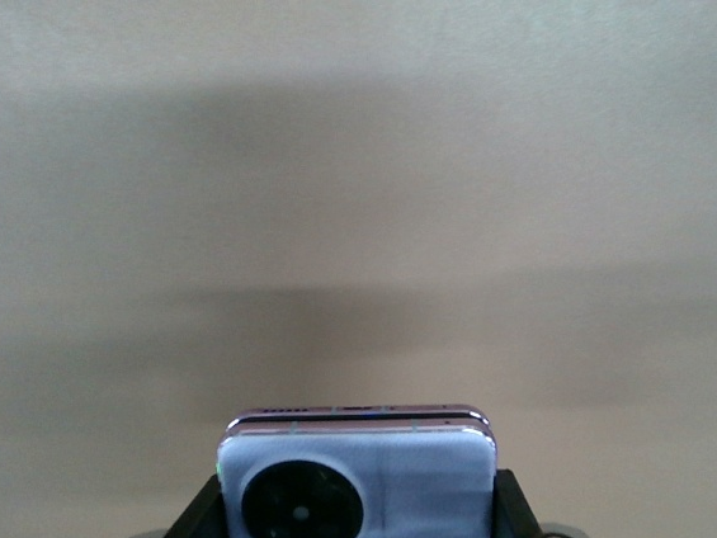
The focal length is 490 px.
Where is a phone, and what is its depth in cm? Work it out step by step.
Location: (359, 504)
Edge pixels: (226, 506), (491, 506)
Size in the image = 491 - 226 = 265 px
Physical size: about 7.0 cm
Distance = focal length * physical size / size in the image = 490 * 7.0 / 265 = 12.9 cm
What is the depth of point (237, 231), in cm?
25.3
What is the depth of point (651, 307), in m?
0.27
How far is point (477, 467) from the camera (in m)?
0.13
